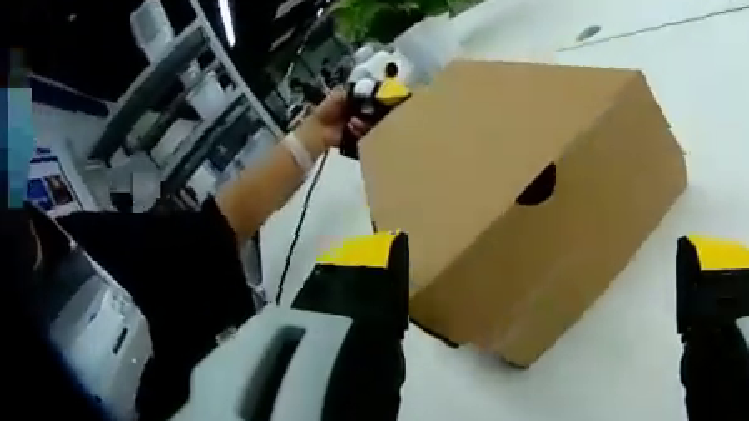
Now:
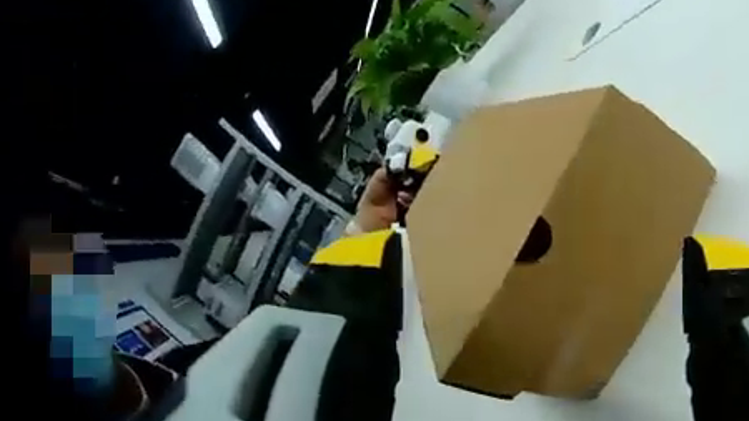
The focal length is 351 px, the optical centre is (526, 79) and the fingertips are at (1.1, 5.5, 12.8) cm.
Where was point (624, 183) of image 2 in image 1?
[624, 160]
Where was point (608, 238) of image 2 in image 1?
[595, 206]
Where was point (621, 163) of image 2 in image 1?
[627, 141]
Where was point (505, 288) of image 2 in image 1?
[496, 226]
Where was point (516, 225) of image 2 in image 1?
[520, 167]
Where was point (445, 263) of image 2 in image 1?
[414, 193]
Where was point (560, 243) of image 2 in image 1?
[559, 195]
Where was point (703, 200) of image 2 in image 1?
[670, 203]
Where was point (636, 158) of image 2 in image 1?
[639, 142]
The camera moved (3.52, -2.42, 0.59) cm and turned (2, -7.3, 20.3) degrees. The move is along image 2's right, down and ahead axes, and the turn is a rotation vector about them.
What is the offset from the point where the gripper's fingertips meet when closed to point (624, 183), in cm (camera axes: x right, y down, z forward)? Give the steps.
In image 1: (624, 160)
Lens distortion: small
Corrected for the turn = (624, 160) rotated by (-2, 7.3, -20.3) degrees = (700, 128)
Parallax in x = 700 - 624 = 76 px
Pixels from centre = 700 - 526 = 174 px
Depth = (focal length * move right - pixels from centre * move ahead) / parallax = (351 * 3.52 - 174 * 0.59) / 76 = (1235.52 - 102.66) / 76 = 1132.86 / 76 = 14.9 cm
Right of the camera ≈ 4.5 cm
Down from the camera ≈ 4.8 cm
From the fingertips = (right, down, depth) - fingertips = (4.5, 4.8, 14.9) - (1.1, 5.5, 12.8) = (3.4, -0.7, 2.1) cm
Between the fingers? no
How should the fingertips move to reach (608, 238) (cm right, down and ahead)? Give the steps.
In image 1: (595, 206)
Lens distortion: large, but it mostly cancels out here
Corrected for the turn = (595, 206) rotated by (-2, 7.3, -20.3) degrees = (688, 184)
Parallax in x = 688 - 608 = 80 px
Pixels from centre = 688 - 526 = 162 px
Depth = (focal length * move right - pixels from centre * move ahead) / parallax = (351 * 3.52 - 162 * 0.59) / 80 = (1235.52 - 95.58) / 80 = 1139.94 / 80 = 14.2 cm
Right of the camera ≈ 3.6 cm
Down from the camera ≈ 7.1 cm
From the fingertips = (right, down, depth) - fingertips = (3.6, 7.1, 14.2) - (1.1, 5.5, 12.8) = (2.5, 1.6, 1.4) cm
Between the fingers? maybe
